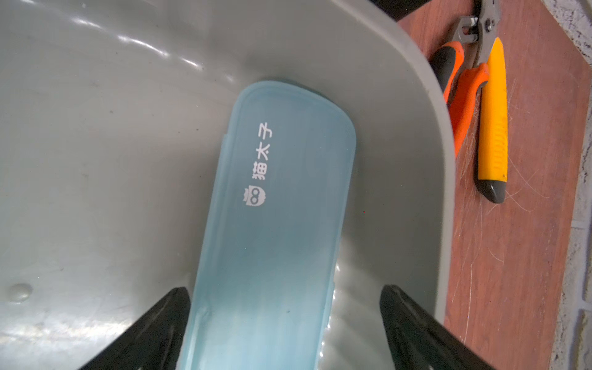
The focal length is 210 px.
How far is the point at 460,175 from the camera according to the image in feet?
0.72

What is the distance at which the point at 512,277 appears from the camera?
0.28m

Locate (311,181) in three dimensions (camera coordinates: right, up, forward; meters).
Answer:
(0.013, 0.001, 0.117)

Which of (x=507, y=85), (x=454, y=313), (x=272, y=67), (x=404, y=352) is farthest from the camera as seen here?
(x=507, y=85)

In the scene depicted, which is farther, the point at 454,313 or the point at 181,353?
the point at 454,313

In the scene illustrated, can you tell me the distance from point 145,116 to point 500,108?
0.31 metres

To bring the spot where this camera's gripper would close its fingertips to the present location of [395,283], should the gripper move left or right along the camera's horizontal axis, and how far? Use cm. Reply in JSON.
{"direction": "right", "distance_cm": 5.7}

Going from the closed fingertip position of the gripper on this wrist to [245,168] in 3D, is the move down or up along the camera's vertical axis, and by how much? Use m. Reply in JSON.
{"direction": "up", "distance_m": 0.057}

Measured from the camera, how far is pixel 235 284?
0.10 metres

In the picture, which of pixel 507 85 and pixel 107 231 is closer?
pixel 107 231

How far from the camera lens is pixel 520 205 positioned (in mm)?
279

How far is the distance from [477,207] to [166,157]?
12.07 inches

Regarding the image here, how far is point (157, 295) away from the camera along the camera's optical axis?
10.3 cm

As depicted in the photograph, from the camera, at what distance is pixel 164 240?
0.337 feet

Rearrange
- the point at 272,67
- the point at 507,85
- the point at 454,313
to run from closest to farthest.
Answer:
the point at 272,67 < the point at 454,313 < the point at 507,85

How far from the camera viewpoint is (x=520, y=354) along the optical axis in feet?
0.98

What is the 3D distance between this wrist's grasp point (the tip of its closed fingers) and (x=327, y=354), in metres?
0.08

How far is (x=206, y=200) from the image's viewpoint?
0.11 m

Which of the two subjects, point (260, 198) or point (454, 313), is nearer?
point (260, 198)

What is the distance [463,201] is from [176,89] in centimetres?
27.9

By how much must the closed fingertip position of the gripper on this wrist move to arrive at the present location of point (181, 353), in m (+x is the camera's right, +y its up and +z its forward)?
(-0.051, -0.024, 0.003)

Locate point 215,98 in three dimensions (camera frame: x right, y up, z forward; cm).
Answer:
(-3.7, 4.0, 10.6)

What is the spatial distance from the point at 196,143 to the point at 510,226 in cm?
38.1

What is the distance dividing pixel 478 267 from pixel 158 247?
323mm

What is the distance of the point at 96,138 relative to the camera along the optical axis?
3.51 inches

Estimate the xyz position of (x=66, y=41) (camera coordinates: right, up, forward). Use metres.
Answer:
(-0.088, 0.052, 0.082)

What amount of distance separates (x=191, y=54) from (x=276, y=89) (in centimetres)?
4.2
